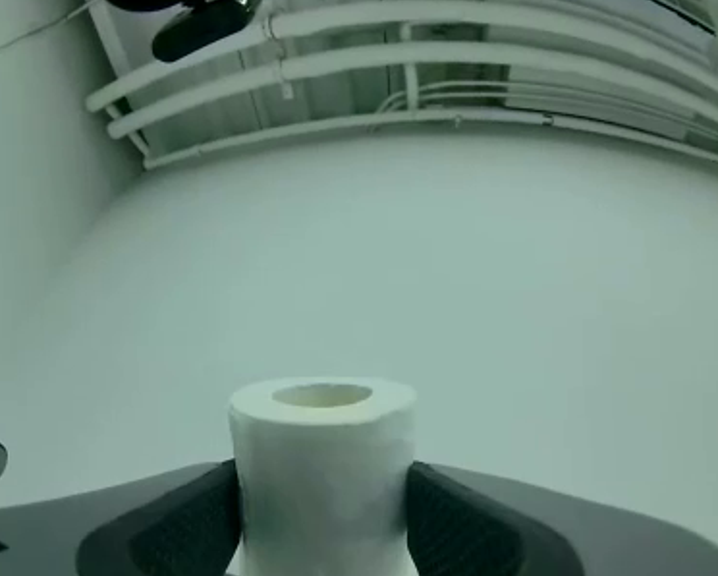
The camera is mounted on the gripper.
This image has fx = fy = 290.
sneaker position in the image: No sneaker in this image.
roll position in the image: 325,511
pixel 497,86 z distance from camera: 1.105 m.
